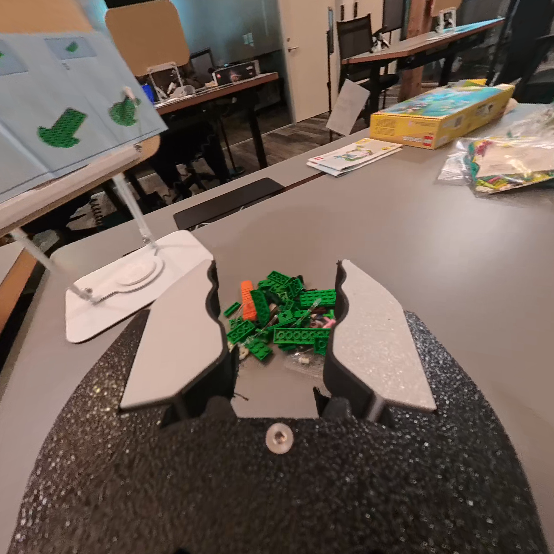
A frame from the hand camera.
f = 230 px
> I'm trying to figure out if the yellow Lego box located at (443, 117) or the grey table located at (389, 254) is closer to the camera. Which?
the grey table
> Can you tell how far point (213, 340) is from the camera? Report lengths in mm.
about 76 millimeters
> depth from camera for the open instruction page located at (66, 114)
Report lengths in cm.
about 27.4 centimeters
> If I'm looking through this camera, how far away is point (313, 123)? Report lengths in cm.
about 371.4 centimeters
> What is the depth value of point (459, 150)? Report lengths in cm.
about 44.5 centimeters
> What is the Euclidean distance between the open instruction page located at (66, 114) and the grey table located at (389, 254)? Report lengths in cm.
about 43.7 centimeters
